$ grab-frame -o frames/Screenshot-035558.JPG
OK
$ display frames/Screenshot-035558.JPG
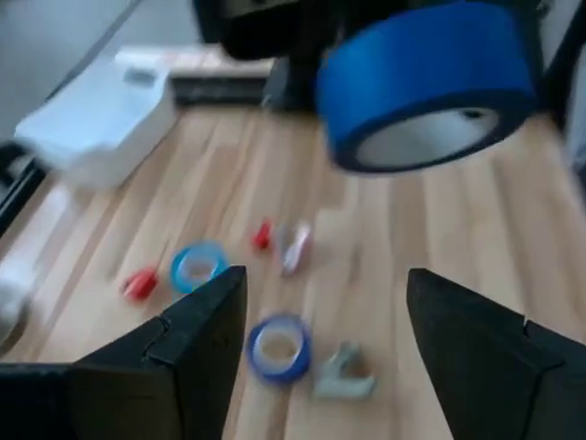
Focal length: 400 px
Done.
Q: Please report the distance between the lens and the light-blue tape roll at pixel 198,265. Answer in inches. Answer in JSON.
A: {"estimate_in": 17.6}
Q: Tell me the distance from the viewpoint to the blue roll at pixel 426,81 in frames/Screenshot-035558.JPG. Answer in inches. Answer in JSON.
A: {"estimate_in": 3.7}
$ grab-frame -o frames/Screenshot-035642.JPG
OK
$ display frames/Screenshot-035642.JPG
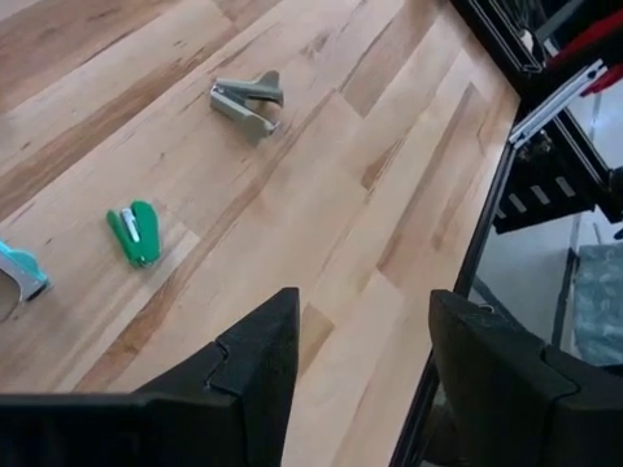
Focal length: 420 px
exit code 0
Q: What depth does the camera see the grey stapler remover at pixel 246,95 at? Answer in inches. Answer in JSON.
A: {"estimate_in": 13.1}
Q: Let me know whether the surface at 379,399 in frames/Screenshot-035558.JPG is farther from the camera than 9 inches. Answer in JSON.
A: {"estimate": true}
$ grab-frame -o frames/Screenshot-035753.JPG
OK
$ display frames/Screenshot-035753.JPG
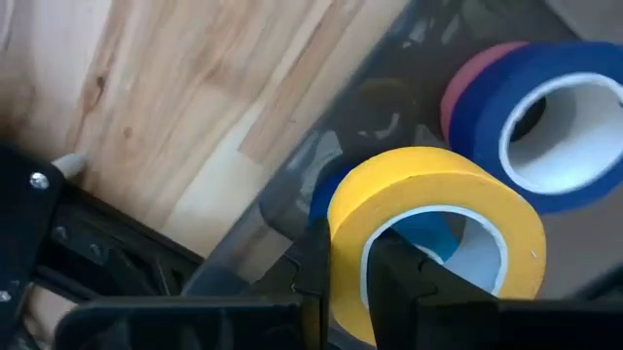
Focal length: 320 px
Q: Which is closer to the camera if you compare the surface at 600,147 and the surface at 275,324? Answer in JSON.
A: {"estimate": "surface at 275,324"}
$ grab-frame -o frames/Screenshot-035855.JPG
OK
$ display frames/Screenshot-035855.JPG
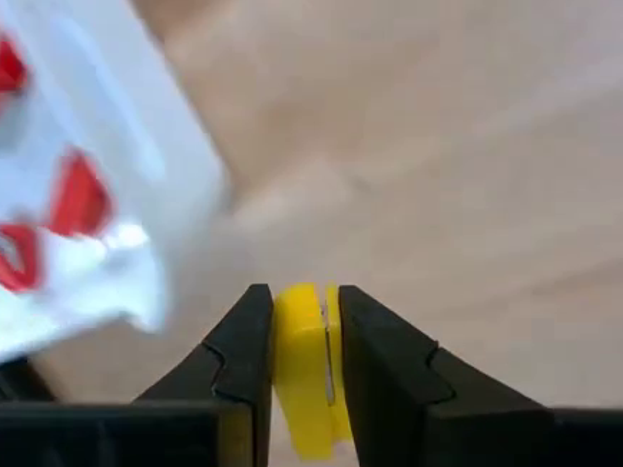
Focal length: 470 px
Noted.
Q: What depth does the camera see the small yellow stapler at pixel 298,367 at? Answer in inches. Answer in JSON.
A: {"estimate_in": 3.6}
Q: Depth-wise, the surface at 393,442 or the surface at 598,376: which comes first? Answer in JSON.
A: {"estimate": "surface at 393,442"}
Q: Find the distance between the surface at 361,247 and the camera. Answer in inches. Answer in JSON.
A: {"estimate_in": 7.9}
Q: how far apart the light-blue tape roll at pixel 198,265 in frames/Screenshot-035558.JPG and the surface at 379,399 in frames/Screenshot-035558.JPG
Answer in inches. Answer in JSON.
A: {"estimate_in": 9.2}
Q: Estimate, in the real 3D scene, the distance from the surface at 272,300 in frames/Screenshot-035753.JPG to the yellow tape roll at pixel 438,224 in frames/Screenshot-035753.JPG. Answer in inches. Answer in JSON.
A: {"estimate_in": 2.8}
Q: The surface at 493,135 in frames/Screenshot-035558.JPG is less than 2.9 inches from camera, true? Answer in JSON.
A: {"estimate": false}
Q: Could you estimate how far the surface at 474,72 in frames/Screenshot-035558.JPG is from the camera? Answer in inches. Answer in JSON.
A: {"estimate_in": 3.6}
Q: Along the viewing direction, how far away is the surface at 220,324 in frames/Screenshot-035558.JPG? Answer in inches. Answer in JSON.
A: {"estimate_in": 3.2}
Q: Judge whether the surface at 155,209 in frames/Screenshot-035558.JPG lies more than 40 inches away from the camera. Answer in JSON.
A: {"estimate": false}
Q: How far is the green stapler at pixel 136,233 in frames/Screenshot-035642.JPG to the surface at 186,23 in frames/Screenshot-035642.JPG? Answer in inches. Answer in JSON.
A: {"estimate_in": 7.3}
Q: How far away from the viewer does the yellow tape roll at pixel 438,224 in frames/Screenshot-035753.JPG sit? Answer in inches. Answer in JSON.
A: {"estimate_in": 3.6}
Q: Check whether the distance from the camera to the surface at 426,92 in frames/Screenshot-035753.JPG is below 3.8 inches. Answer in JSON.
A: {"estimate": false}
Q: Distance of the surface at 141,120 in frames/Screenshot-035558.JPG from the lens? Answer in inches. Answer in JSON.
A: {"estimate_in": 22.2}
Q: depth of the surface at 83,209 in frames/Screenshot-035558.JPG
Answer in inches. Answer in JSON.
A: {"estimate_in": 21.7}
